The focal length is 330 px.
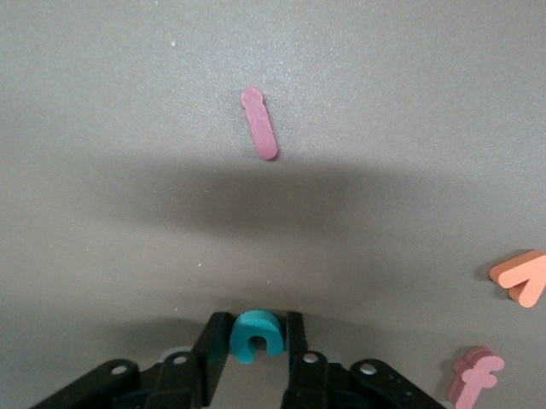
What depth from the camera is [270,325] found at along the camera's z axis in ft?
0.485

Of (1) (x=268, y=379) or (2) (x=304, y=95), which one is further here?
(1) (x=268, y=379)

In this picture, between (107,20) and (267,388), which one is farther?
(267,388)

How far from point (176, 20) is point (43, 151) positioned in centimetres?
7.7

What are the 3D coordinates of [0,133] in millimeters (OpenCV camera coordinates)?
(-114, -31, 135)

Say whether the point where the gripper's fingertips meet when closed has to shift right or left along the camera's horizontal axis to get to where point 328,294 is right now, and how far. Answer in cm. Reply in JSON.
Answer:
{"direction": "right", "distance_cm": 3.5}

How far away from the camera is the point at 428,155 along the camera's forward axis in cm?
14.0

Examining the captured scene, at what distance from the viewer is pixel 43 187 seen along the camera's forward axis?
0.140 m

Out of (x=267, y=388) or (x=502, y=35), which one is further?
(x=267, y=388)

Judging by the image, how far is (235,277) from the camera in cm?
15.0

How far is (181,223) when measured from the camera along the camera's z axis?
0.473 ft

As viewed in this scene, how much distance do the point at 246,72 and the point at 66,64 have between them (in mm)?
72

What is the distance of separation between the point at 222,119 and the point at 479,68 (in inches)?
4.18

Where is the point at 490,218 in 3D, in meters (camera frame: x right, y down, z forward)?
(0.096, 0.005, 0.146)

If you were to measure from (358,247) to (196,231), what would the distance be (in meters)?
0.072

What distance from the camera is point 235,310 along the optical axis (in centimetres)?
15.3

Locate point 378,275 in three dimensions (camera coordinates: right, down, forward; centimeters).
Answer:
(4.7, 3.1, 15.1)

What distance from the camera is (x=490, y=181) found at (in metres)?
0.142

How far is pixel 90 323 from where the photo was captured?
15.3cm

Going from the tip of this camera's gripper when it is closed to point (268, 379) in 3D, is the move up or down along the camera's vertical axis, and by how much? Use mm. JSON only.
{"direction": "down", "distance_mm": 22}

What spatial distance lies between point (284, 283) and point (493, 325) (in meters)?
0.103

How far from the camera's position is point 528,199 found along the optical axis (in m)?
0.144

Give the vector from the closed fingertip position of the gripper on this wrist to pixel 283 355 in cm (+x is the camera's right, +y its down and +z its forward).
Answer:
(1.4, 0.9, -0.6)

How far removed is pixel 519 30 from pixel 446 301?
0.118 meters

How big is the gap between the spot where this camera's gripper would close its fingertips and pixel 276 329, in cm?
2.1
